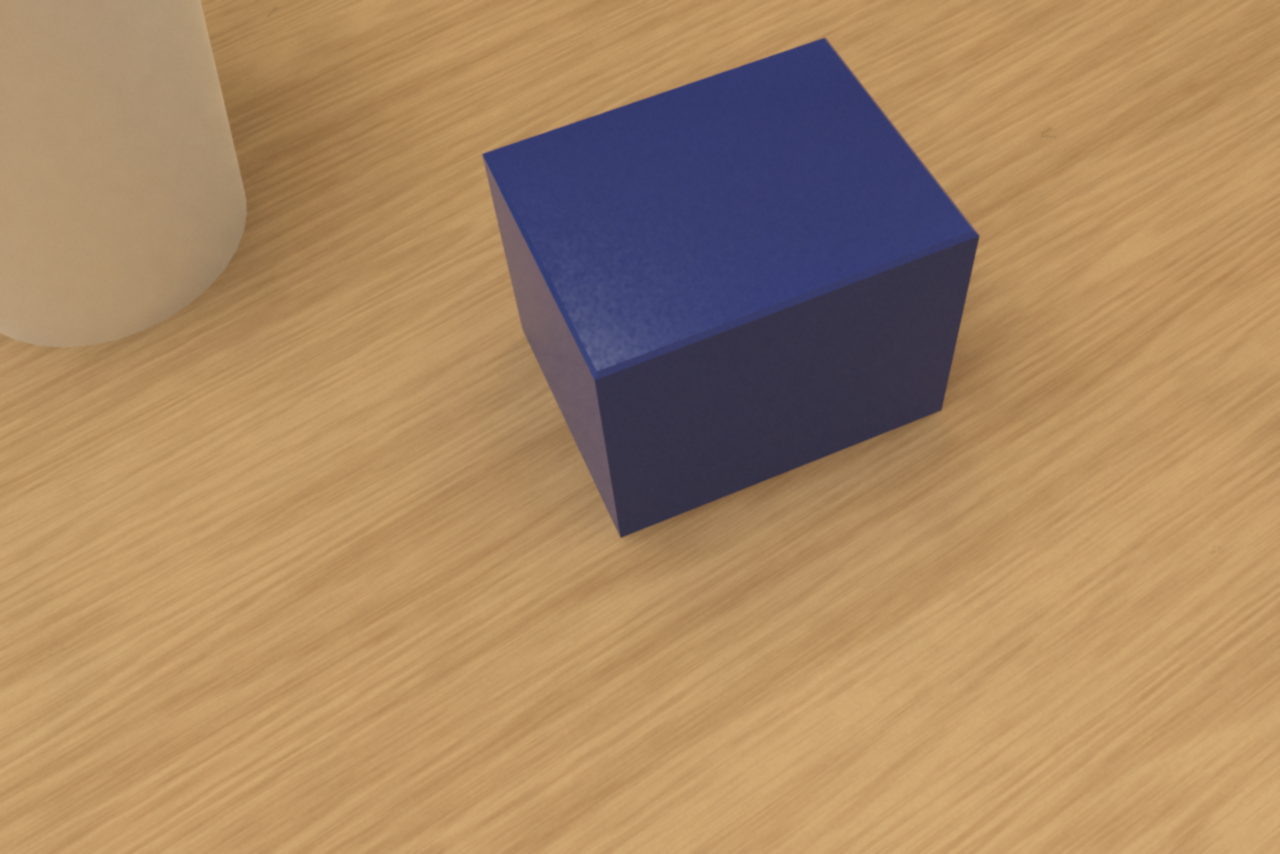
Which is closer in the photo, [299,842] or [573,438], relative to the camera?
[299,842]

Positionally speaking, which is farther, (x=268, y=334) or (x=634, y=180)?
(x=268, y=334)

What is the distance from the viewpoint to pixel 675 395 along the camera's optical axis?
8.20 inches

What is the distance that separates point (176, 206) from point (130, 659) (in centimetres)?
8.8

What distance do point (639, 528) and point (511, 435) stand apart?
34mm

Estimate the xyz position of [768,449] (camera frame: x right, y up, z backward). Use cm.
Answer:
(2.3, -0.4, -23.3)

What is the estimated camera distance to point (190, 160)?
25.3cm

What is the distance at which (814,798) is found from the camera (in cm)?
20.9

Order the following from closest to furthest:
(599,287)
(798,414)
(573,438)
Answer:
1. (599,287)
2. (798,414)
3. (573,438)

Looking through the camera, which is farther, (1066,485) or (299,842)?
(1066,485)

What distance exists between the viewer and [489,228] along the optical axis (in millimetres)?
283

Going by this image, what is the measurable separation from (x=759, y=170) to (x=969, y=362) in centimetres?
6.5

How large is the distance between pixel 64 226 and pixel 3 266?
0.016m

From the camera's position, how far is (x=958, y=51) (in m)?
0.304

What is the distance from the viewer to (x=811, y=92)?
0.227 meters

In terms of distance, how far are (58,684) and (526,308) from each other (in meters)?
0.107

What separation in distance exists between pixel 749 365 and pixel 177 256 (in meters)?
0.126

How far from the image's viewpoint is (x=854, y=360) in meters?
0.221

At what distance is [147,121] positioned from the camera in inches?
9.28

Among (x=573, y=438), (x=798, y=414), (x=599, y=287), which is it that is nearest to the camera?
(x=599, y=287)

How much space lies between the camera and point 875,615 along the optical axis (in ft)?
0.742

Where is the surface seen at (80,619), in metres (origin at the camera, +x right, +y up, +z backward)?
(-0.101, -0.035, -0.236)

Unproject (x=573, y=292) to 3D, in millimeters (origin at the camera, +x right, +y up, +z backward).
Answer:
(-10, 21, -205)
